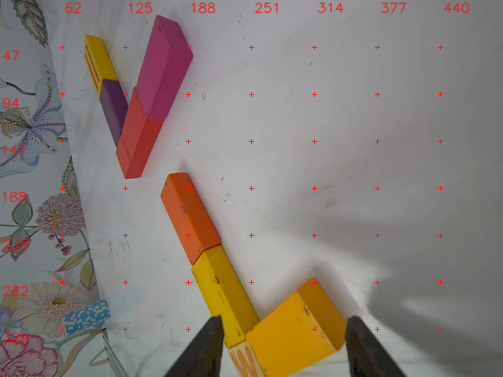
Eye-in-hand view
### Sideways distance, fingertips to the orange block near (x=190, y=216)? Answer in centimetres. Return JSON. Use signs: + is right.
{"right_cm": -6.5}

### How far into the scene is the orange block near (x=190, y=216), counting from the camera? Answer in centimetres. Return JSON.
{"answer_cm": 16.1}

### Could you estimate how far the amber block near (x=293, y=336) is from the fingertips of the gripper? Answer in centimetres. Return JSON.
{"answer_cm": 2.2}

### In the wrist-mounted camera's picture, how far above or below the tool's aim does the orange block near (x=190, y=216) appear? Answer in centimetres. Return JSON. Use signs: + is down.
{"down_cm": -0.6}

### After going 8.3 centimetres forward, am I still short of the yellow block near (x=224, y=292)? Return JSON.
{"answer": false}

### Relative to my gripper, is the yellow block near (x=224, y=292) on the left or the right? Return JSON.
{"answer": "left"}

